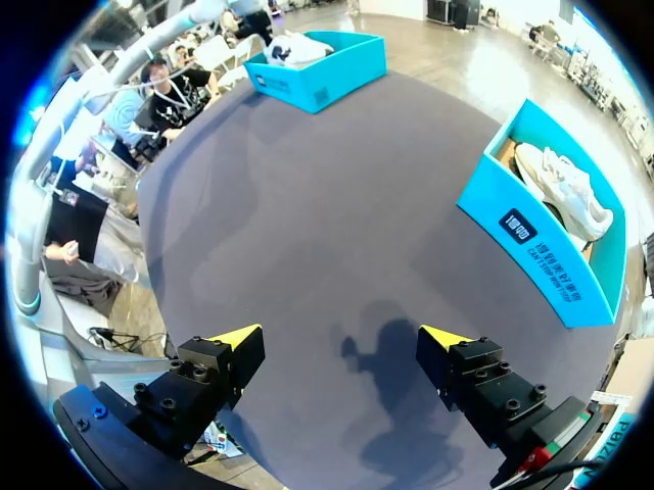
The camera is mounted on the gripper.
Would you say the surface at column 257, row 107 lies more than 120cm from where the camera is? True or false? False.
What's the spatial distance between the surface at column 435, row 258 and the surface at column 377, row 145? It comes to 26.1cm.
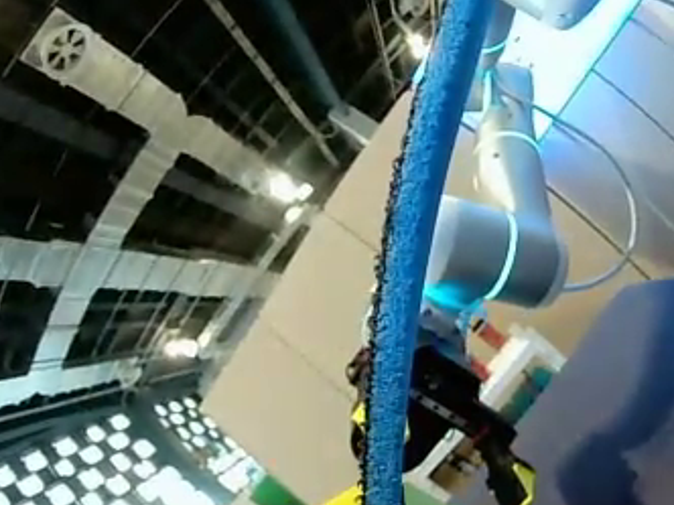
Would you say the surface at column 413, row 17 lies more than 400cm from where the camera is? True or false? True.
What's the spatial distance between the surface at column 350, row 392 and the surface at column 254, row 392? It comes to 63.9cm.
